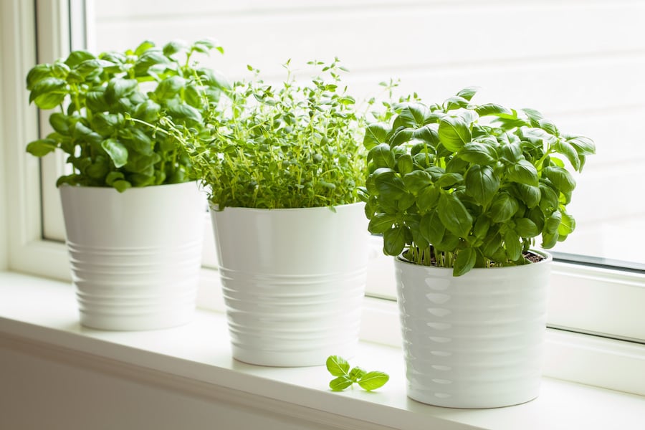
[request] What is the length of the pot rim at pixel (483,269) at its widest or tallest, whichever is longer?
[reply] 12.9 cm
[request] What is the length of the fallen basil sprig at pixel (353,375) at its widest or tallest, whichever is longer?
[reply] 5.3 cm
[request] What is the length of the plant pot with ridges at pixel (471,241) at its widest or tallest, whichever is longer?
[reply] 25.3 cm
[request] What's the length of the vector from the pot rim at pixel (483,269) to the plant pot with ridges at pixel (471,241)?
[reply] 2.7 cm
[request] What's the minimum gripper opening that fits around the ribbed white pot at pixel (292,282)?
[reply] 14.1 cm
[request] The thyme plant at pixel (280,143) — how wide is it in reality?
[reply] 15.2 cm
